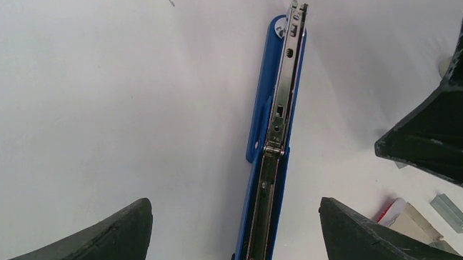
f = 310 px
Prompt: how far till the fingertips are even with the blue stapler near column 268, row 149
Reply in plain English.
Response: Depth-wise, along the approach, the blue stapler near column 268, row 149 lies in front of the fingers by 7.3 centimetres.

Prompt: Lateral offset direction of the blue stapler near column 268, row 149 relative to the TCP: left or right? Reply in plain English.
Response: Relative to the gripper, the blue stapler near column 268, row 149 is on the right.

